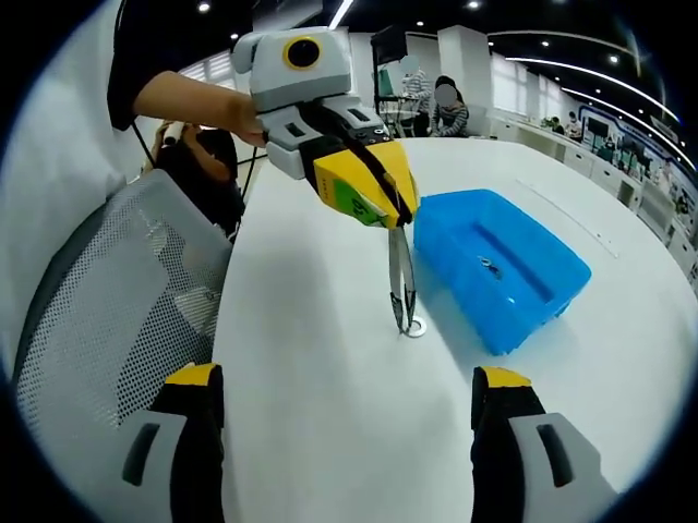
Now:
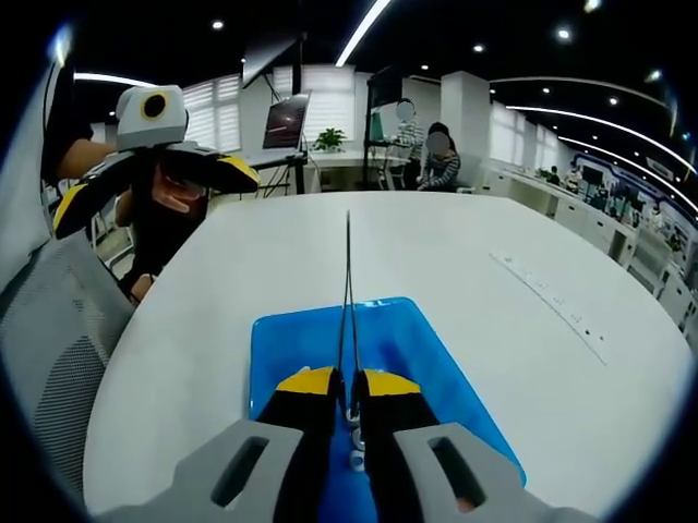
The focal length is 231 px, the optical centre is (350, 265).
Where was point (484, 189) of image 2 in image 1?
[492, 138]
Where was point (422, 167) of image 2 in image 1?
[431, 118]
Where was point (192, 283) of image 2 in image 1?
[288, 210]
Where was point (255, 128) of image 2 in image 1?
hidden
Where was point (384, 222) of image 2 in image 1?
[429, 159]
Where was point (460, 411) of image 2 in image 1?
[539, 244]
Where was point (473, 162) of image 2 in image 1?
[480, 113]
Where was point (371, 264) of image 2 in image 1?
[436, 184]
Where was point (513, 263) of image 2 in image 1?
[535, 187]
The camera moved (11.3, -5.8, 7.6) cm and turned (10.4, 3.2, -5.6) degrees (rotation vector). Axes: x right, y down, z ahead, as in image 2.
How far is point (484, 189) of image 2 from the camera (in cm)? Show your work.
Same point in image 1: (492, 138)
Lens distortion: too large to triangulate
Depth by eye ~ 301.2 cm
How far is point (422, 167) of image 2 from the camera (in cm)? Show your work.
Same point in image 1: (431, 118)
Lens distortion: too large to triangulate
Depth by eye ~ 208.6 cm
